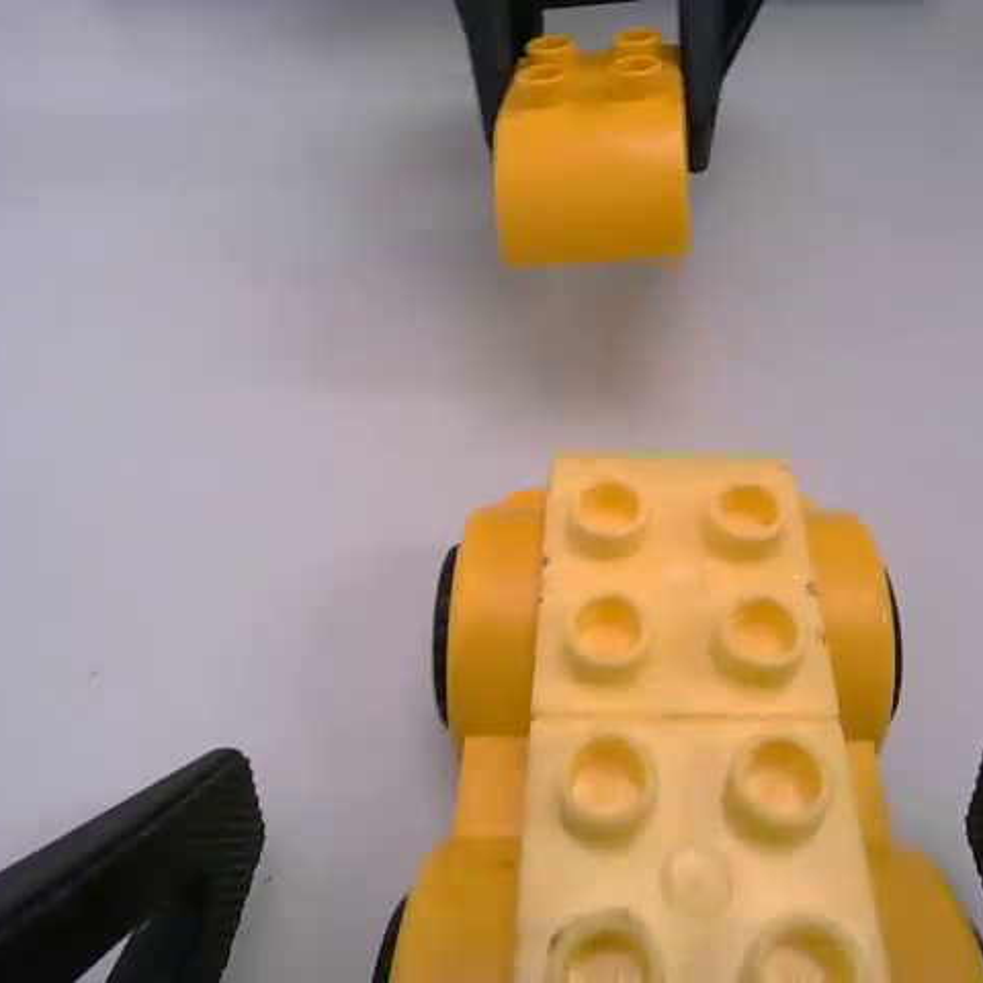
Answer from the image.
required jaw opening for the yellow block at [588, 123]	32mm
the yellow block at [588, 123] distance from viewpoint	132mm
